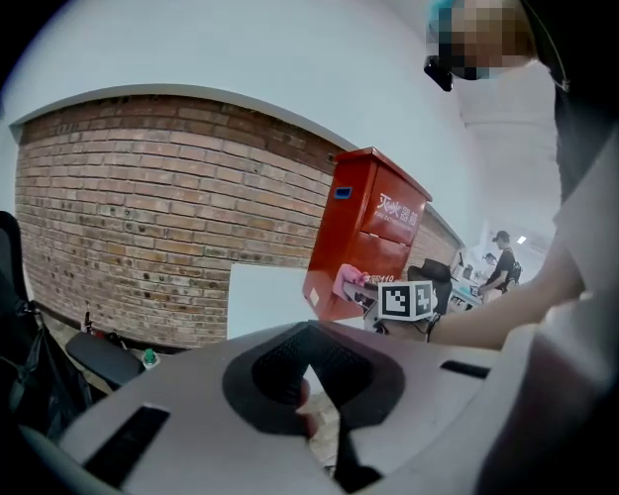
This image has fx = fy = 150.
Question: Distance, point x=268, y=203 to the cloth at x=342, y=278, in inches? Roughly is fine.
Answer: 19

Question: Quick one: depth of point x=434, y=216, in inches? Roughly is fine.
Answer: 54

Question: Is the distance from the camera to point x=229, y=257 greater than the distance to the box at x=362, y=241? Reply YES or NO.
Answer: YES

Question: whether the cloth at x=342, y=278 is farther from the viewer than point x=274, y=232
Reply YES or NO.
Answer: NO

